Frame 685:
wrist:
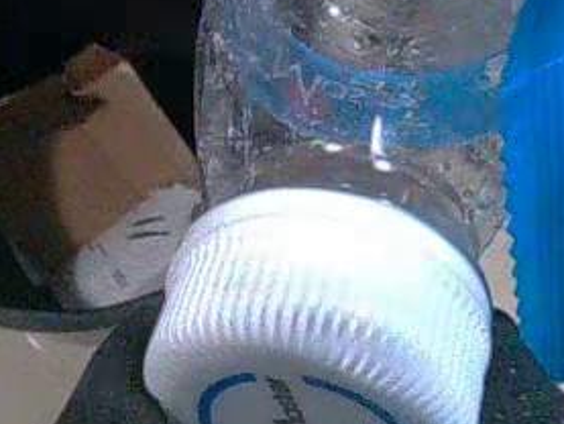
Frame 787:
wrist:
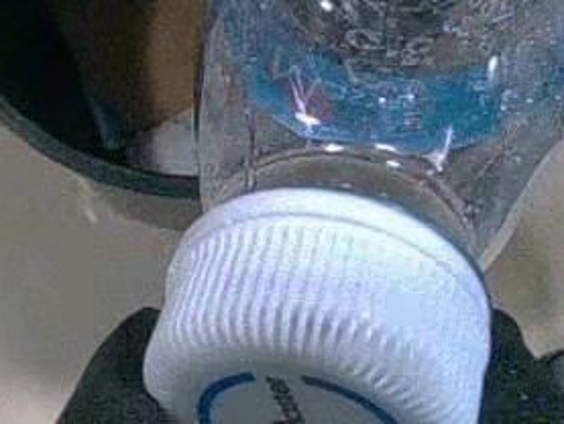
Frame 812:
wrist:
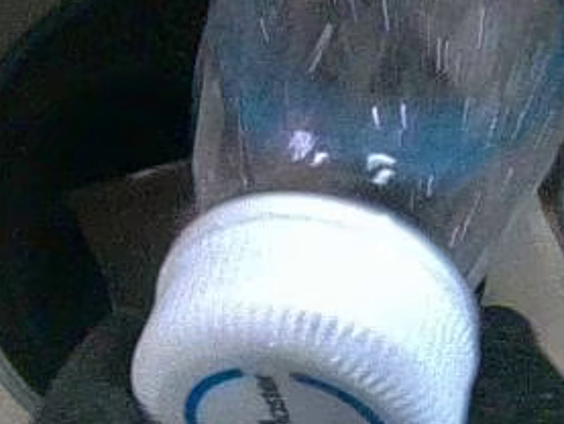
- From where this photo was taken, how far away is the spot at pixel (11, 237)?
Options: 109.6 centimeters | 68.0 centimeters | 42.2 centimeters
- 42.2 centimeters
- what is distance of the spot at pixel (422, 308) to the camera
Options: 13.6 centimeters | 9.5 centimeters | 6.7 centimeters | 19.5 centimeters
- 6.7 centimeters
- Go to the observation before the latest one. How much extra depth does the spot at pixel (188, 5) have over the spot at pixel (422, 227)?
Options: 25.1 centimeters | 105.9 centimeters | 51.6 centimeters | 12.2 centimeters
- 51.6 centimeters
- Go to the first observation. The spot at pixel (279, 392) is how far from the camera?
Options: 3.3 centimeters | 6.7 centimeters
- 6.7 centimeters
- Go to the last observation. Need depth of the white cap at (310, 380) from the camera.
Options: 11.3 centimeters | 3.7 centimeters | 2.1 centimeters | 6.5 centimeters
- 6.5 centimeters
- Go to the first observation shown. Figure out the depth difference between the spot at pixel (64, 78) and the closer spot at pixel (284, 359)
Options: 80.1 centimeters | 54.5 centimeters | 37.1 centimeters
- 54.5 centimeters
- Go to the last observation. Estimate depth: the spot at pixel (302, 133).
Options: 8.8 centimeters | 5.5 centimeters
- 8.8 centimeters
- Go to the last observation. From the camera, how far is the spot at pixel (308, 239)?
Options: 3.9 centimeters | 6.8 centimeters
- 6.8 centimeters
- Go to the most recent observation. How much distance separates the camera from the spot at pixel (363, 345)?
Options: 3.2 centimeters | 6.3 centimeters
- 6.3 centimeters
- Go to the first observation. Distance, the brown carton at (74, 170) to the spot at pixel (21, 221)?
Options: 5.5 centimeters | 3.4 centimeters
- 5.5 centimeters
